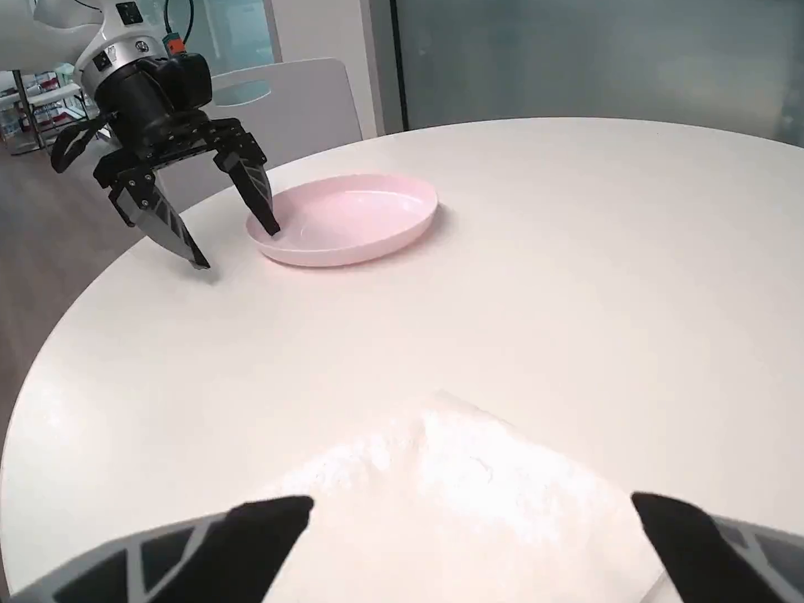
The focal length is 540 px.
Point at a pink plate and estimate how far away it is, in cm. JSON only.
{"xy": [352, 218], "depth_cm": 54.3}
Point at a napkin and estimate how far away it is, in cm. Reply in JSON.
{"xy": [456, 590], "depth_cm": 22.8}
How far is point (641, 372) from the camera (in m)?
0.335
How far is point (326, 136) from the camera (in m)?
1.195
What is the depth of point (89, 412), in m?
0.330
